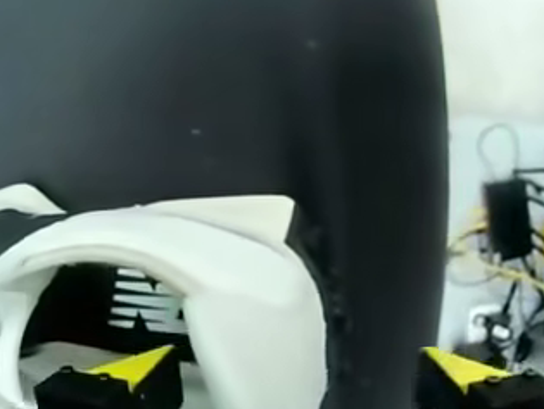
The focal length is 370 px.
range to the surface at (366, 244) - 0.168 m.
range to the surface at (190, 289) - 0.088 m.
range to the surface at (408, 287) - 0.167 m.
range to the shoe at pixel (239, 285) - 0.092 m.
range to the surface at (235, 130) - 0.171 m.
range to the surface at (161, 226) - 0.109 m.
